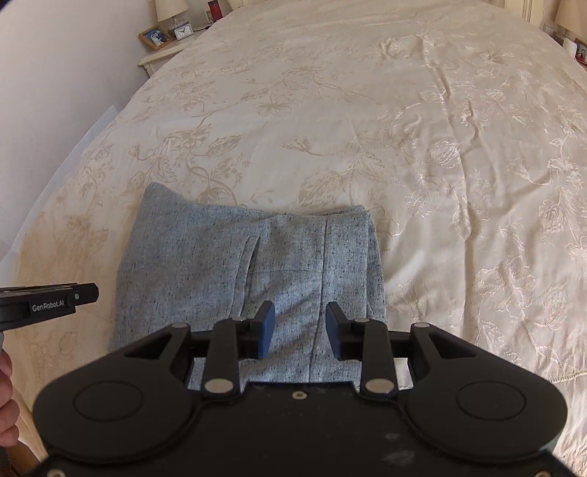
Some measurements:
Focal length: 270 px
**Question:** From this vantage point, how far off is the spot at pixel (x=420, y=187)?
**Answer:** 12.4 inches

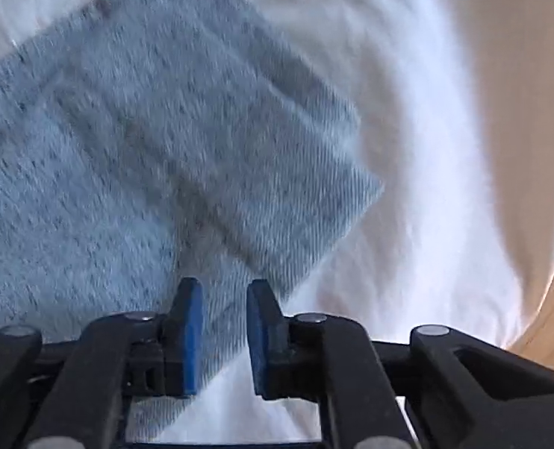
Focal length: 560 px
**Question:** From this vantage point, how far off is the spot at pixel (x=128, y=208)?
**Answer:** 8.7 inches

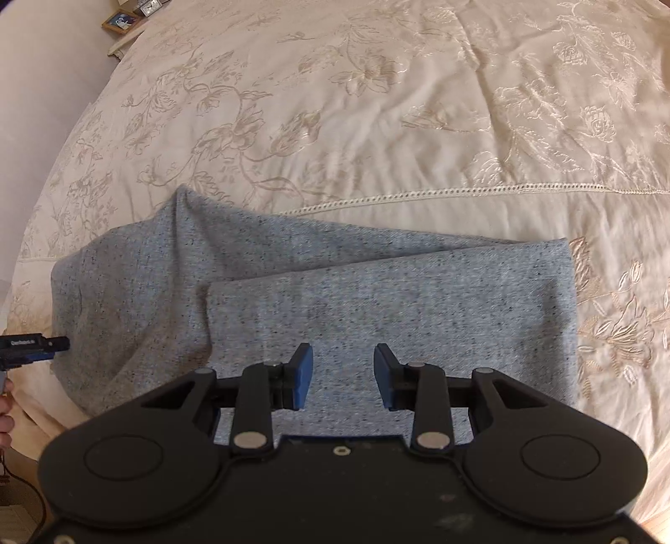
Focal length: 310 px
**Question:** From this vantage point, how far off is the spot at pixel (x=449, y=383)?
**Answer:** 3.6 inches

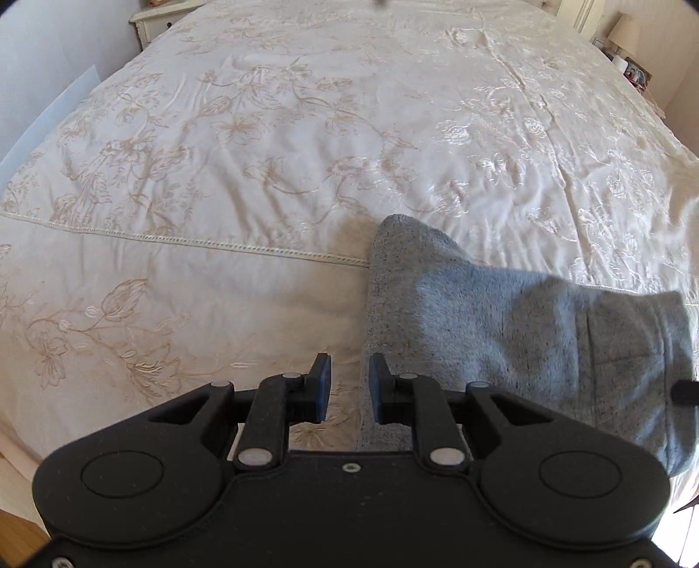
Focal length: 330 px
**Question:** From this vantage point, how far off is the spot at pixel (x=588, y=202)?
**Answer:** 16.0 inches

